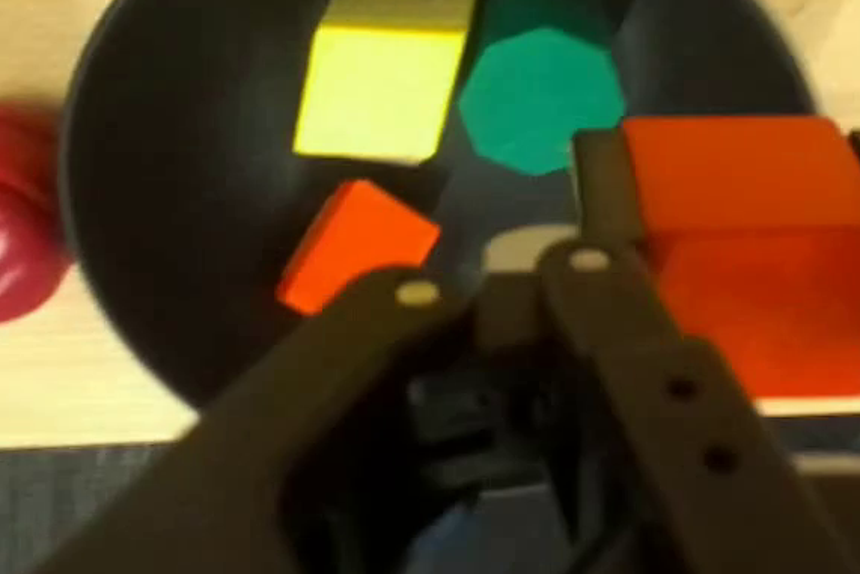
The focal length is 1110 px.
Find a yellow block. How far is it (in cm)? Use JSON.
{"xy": [386, 48], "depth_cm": 25.0}
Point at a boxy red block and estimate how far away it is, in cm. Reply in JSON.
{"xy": [372, 234], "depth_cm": 29.4}
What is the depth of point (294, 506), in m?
0.093
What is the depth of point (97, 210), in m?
0.250
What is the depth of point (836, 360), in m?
0.152
